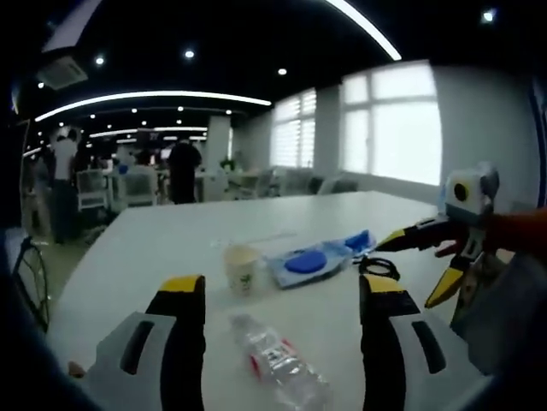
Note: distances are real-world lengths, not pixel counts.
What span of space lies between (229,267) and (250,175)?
2.880m

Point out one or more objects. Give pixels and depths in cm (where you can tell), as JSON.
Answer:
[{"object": "small blue packet", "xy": [360, 240], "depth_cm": 52.0}, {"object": "white table", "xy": [171, 248], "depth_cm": 44.5}, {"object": "paper cup", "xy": [242, 267], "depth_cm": 29.0}, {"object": "flat blue-and-white package", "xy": [318, 261], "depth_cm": 41.6}, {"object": "clear plastic bottle", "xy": [278, 364]}]

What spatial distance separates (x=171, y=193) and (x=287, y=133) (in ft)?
9.432

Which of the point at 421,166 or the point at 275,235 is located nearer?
the point at 275,235

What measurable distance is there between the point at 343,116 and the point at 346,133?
315 mm

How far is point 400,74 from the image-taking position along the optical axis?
5.653 ft

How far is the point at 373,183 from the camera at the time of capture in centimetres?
241.5

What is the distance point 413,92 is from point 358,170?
60.50 inches

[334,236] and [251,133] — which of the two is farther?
[251,133]

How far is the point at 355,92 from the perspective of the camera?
2.477m

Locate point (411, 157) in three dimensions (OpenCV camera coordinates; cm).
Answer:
(171.2, -56.2, 188.2)

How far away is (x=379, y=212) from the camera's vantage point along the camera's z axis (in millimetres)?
973

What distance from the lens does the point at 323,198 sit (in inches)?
53.67

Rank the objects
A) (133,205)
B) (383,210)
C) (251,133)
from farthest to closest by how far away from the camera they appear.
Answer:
(251,133) → (133,205) → (383,210)

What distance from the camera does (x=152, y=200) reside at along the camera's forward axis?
1.969 metres

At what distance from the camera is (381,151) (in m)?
2.265

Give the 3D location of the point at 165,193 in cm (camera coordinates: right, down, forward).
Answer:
(-188.8, -10.1, 253.6)

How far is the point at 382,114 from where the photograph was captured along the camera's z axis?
7.063ft
